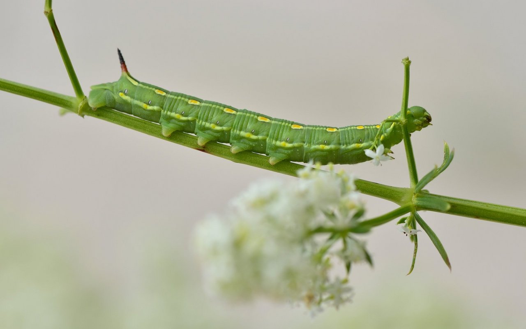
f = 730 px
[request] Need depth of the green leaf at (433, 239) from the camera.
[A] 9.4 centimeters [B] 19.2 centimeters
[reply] A
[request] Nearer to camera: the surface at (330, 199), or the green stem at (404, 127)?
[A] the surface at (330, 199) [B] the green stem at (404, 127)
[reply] A
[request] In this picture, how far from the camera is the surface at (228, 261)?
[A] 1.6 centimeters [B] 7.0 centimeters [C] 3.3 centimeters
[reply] B
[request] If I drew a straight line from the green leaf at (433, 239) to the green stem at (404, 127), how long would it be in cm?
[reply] 1.5 centimeters.
